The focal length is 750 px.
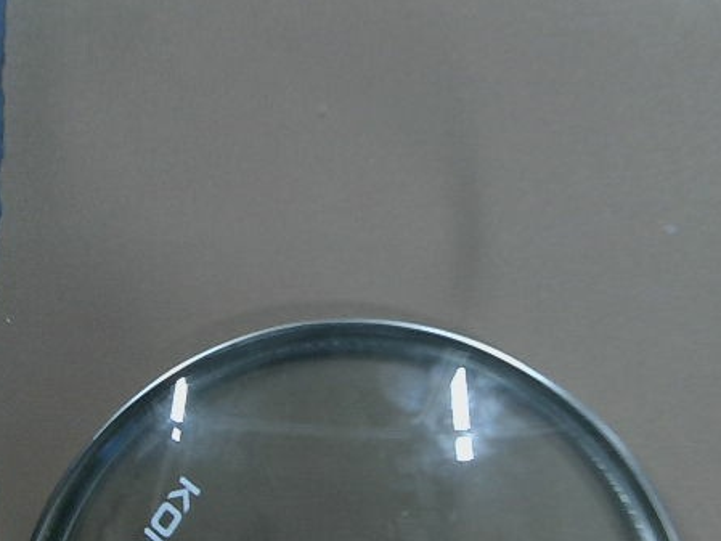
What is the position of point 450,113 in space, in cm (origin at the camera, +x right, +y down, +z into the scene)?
(2.4, -4.2, 20.4)

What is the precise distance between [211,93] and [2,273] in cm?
7.5

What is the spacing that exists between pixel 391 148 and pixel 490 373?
0.214 feet

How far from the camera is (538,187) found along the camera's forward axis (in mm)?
203

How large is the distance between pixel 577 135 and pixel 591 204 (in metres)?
0.019

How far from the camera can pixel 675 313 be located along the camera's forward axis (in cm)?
20.0

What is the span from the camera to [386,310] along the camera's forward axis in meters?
0.199

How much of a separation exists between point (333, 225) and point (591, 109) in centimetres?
7.5

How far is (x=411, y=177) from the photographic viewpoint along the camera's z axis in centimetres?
20.3

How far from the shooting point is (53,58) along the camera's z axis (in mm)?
205

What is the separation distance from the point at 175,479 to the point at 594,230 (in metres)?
0.129

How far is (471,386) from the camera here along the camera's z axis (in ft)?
0.630

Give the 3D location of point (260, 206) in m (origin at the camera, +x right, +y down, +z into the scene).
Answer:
(-0.027, -0.017, 0.202)

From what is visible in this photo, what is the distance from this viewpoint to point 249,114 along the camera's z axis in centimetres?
20.4

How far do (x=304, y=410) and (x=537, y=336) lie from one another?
6.4cm

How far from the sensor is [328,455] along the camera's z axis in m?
0.192

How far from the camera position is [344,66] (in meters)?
0.205

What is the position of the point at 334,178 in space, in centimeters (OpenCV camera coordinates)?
(-0.7, -2.5, 20.3)
